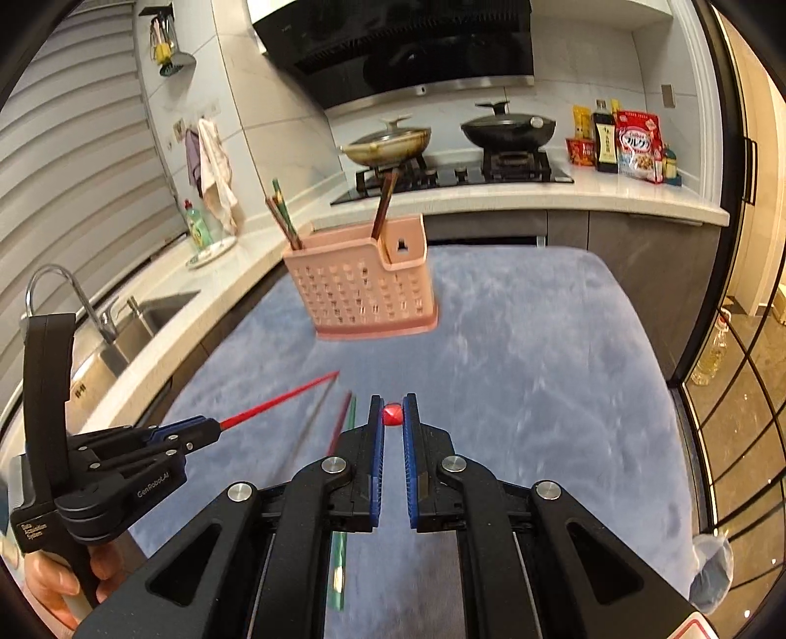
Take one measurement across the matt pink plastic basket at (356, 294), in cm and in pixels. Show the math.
Real size ≈ 16.1 cm
Opposite edges: (350, 225), (369, 338)
Size in the image = sqrt((369 - 350)^2 + (338 - 225)^2) = 115 px
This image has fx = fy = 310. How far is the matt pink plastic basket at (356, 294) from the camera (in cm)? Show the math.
Depth = focal length * real size / size in the image = 310 * 16.1 / 115 = 43.4 cm
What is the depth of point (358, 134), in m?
1.17
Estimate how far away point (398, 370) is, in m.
0.37
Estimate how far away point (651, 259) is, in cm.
63.1
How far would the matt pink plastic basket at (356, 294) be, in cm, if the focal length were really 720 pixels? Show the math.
Depth = focal length * real size / size in the image = 720 * 16.1 / 115 = 100.8 cm
